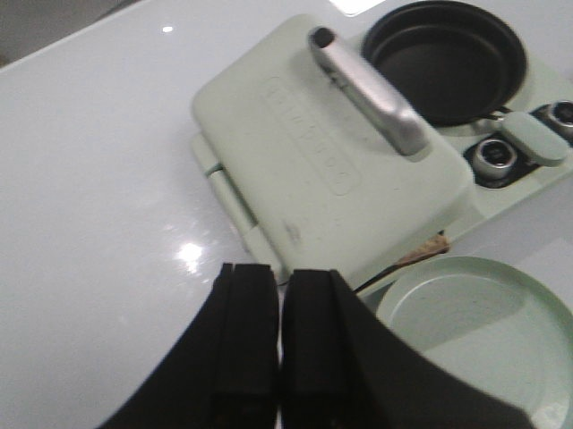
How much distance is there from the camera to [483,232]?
1.465ft

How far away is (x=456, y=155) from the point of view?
33.5cm

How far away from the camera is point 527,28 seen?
571mm

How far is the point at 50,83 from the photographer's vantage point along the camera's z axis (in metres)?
0.616

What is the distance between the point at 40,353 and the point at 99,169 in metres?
0.214

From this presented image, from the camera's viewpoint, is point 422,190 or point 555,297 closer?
point 422,190

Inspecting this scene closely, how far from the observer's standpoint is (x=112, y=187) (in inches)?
20.64

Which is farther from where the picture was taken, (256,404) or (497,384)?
(497,384)

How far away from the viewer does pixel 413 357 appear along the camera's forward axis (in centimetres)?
7.6

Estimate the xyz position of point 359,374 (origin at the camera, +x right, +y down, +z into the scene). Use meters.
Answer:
(0.012, 0.030, 0.073)

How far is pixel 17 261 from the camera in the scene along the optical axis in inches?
19.27

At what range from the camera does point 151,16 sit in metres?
0.659

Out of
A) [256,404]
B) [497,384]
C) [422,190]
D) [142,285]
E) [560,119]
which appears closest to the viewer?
[256,404]

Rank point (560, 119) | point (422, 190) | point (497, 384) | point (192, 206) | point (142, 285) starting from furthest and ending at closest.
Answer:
point (192, 206)
point (142, 285)
point (560, 119)
point (497, 384)
point (422, 190)

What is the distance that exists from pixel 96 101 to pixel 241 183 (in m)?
0.312

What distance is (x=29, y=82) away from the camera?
0.621m

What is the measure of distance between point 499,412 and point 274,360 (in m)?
0.037

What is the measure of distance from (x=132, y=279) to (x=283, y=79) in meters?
0.260

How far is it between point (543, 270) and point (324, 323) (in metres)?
0.409

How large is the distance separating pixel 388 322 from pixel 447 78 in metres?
0.265

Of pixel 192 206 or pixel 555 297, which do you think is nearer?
pixel 555 297

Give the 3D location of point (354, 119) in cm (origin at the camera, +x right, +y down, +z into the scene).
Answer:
(5.7, -6.4, 37.4)

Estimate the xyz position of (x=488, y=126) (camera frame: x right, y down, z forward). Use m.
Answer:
(0.198, -0.067, 0.435)
